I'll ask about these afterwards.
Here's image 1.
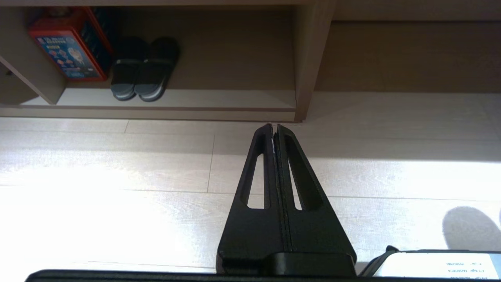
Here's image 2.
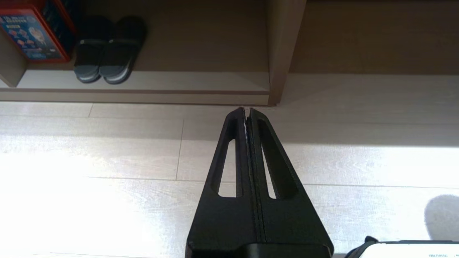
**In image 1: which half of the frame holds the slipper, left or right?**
Left

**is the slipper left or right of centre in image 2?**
Left

